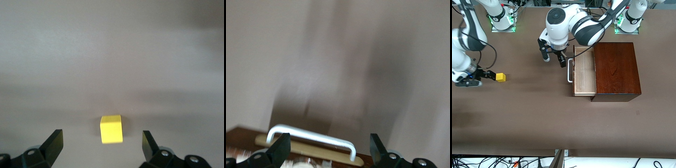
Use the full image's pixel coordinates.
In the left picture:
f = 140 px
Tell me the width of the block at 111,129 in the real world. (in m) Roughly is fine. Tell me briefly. Looks like 0.05 m.
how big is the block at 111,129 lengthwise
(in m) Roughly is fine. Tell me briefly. 0.07 m, roughly.
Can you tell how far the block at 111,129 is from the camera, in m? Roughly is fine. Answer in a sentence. The depth is 0.30 m.
